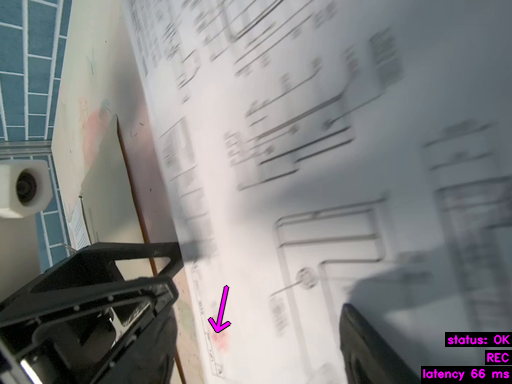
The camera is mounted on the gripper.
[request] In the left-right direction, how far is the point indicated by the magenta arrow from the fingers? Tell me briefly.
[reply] Probably 2.4 centimeters left.
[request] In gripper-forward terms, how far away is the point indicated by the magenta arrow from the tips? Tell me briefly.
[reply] Estimated 4.6 centimeters.
